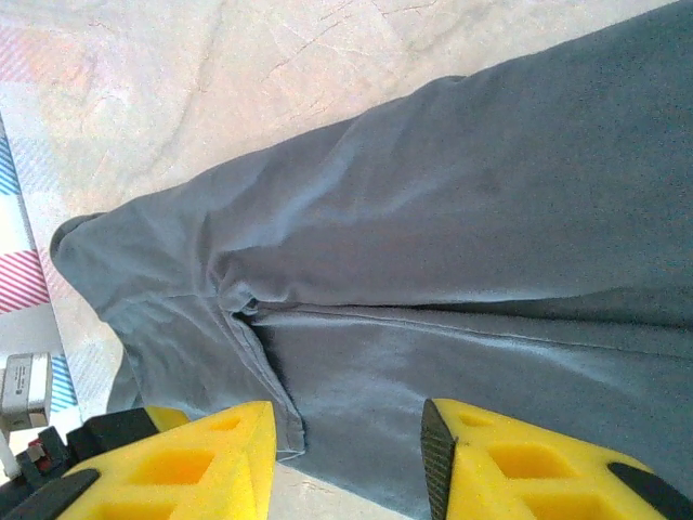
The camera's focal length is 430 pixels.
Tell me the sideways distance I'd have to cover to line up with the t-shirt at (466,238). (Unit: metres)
Approximately 0.053 metres right.
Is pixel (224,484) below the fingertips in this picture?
Yes.
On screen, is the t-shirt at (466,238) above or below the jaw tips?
In the picture, the t-shirt at (466,238) is above the jaw tips.
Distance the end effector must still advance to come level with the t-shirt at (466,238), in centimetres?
10.5 centimetres from the fingertips.
